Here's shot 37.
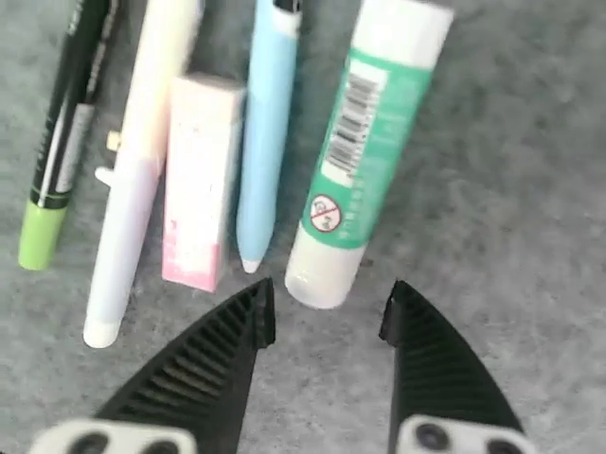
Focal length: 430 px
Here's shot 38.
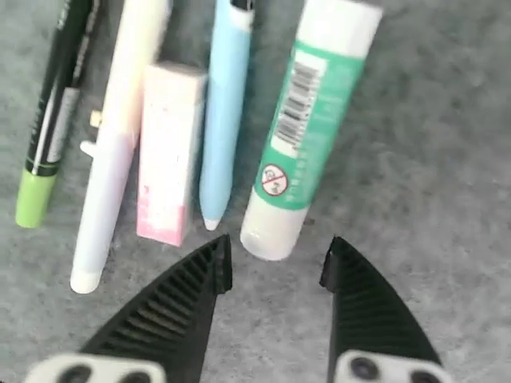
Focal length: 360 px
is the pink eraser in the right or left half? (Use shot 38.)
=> left
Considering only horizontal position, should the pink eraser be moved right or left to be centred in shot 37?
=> right
